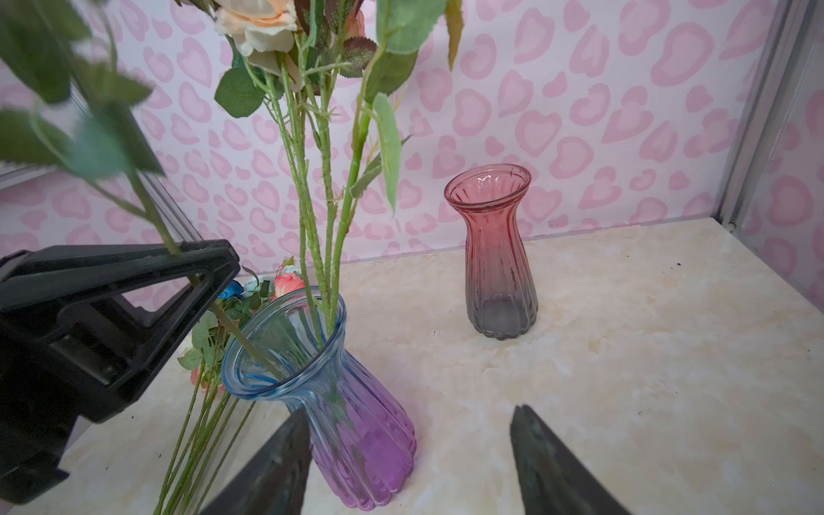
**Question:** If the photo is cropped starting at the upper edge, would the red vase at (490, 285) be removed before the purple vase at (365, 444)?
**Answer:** yes

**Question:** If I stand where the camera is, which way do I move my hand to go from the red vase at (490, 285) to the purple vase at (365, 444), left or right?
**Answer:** left

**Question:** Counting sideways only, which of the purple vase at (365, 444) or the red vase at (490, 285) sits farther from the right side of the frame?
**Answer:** the purple vase

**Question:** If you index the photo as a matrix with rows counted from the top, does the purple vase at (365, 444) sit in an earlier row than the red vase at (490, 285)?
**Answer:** no

